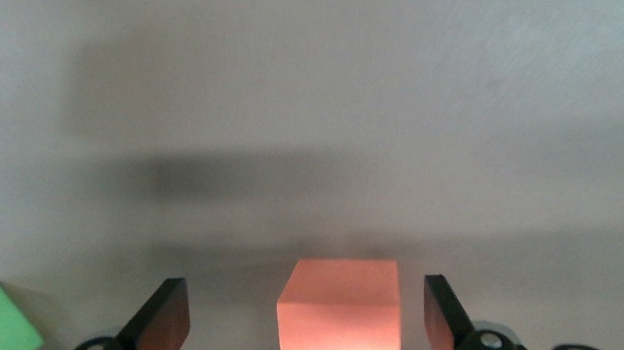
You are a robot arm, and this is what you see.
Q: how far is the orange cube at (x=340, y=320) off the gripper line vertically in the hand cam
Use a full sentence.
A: In the eye-in-hand camera, the up/down gap between the gripper's aim and the orange cube at (x=340, y=320) is 0.036 meters down.
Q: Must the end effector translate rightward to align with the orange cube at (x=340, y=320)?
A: Yes
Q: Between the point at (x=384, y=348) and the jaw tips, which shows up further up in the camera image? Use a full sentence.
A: The jaw tips are further up in the camera image.
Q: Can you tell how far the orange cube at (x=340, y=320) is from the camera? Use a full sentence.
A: The camera sees the orange cube at (x=340, y=320) at a depth of 0.198 meters.
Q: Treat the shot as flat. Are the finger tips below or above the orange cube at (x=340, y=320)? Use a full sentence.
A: In the shot, the finger tips are above the orange cube at (x=340, y=320).
